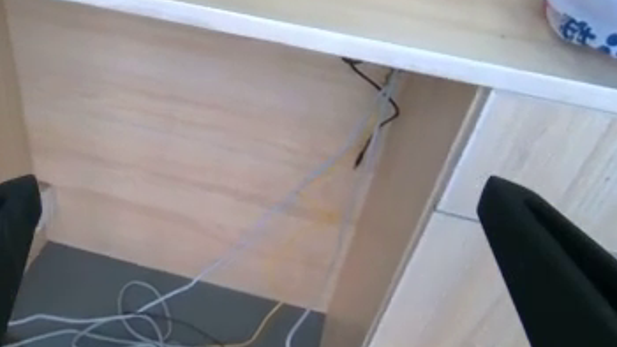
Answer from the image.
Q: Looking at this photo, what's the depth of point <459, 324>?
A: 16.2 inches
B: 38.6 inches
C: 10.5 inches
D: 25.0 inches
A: D: 25.0 inches
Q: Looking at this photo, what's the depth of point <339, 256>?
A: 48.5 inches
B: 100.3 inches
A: A: 48.5 inches
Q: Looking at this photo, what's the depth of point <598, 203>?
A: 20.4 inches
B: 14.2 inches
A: A: 20.4 inches
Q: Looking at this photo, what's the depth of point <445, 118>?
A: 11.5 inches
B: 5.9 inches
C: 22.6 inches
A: C: 22.6 inches
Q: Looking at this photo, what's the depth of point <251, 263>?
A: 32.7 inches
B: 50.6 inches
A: B: 50.6 inches
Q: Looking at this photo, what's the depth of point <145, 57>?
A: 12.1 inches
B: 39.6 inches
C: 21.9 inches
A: B: 39.6 inches
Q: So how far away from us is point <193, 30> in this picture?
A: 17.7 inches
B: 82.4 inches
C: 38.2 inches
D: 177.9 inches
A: C: 38.2 inches
